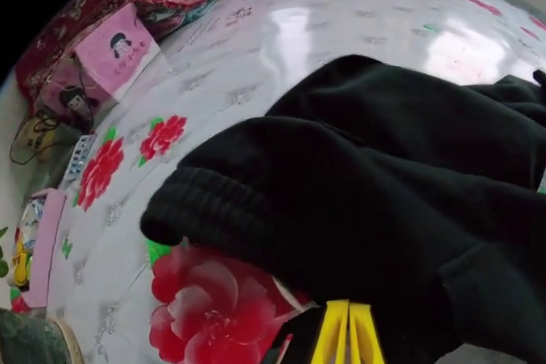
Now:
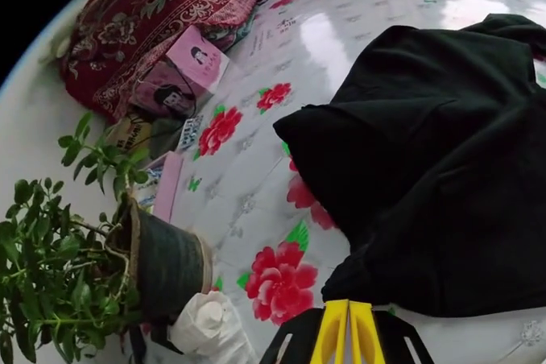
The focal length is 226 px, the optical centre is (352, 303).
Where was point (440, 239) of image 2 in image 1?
out of view
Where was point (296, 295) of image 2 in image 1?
out of view
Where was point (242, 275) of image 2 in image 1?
out of view
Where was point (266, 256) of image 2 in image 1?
out of view
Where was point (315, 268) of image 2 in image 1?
out of view
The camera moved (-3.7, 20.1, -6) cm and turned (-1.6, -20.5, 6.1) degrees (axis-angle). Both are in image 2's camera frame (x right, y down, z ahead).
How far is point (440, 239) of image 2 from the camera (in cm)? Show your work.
Match in image 1: out of view, so can't triangulate
Estimated depth ≈ 21.2 cm
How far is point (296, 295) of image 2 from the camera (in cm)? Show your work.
Match in image 1: out of view, so can't triangulate
Estimated depth ≈ 29.8 cm
